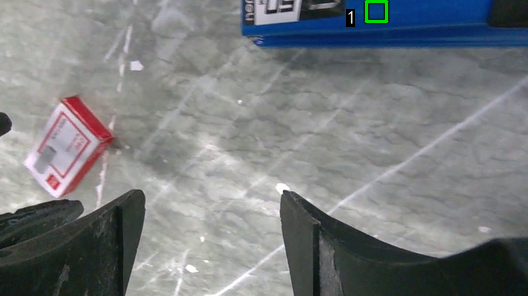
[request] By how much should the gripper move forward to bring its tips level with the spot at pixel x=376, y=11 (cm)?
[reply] 2.0 centimeters
